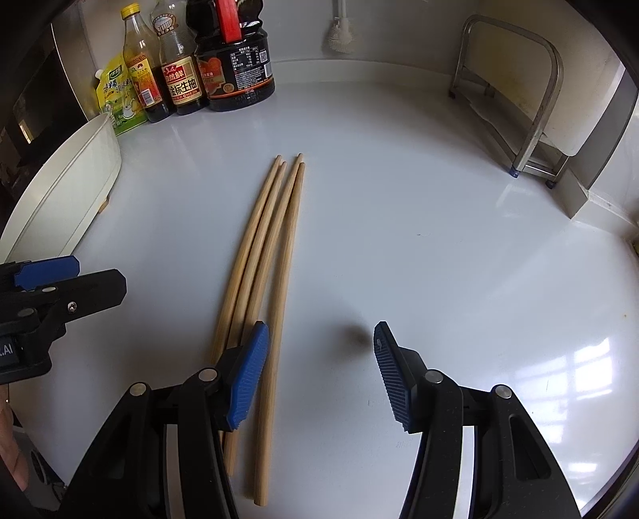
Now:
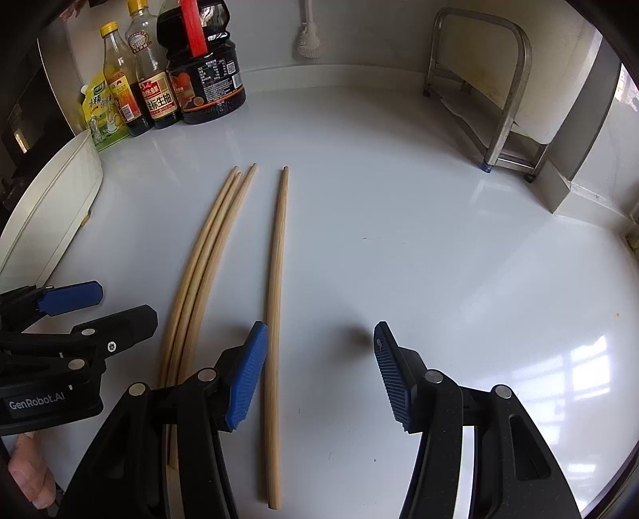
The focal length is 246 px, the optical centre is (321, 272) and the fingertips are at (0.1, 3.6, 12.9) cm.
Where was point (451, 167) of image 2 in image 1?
[478, 170]
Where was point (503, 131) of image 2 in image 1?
[532, 141]
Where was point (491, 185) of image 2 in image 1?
[516, 190]
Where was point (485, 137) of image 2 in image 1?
[513, 143]
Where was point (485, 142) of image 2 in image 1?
[514, 148]
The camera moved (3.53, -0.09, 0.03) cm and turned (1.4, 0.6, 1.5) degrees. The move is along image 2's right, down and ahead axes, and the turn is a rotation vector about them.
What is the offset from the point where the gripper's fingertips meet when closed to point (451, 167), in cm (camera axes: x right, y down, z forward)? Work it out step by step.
Match in image 1: (478, 170)
Lens distortion: too large to triangulate
Depth by eye ≈ 19.8 cm
Right of the camera ≈ 12.6 cm
Down from the camera ≈ -10.2 cm
Offset = (right, down, depth) - fingertips = (12.6, -10.2, 19.8) - (0.1, 3.6, 12.9) = (12.5, -13.8, 6.9) cm
Between the fingers? no
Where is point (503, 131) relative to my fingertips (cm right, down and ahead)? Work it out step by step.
Match in image 1: (532, 141)
Lens distortion: too large to triangulate
Depth by eye ≈ 15.1 cm
Right of the camera ≈ 16.7 cm
Down from the camera ≈ -12.9 cm
Offset = (right, down, depth) - fingertips = (16.7, -12.9, 15.1) - (0.1, 3.6, 12.9) = (16.6, -16.5, 2.2) cm
Between the fingers? no
